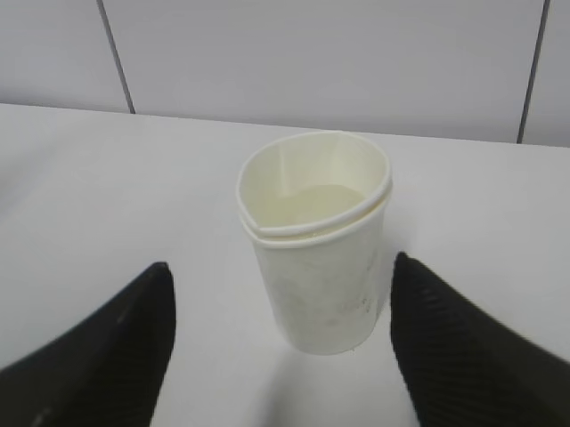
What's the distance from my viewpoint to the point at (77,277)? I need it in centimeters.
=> 28.3 cm
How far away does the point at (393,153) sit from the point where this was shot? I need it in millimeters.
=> 363 mm
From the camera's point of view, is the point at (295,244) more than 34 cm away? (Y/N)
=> N
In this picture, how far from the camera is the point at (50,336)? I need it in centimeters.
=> 24.4 cm
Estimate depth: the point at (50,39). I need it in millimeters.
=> 504 mm
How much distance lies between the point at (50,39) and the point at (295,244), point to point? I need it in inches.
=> 18.9 in
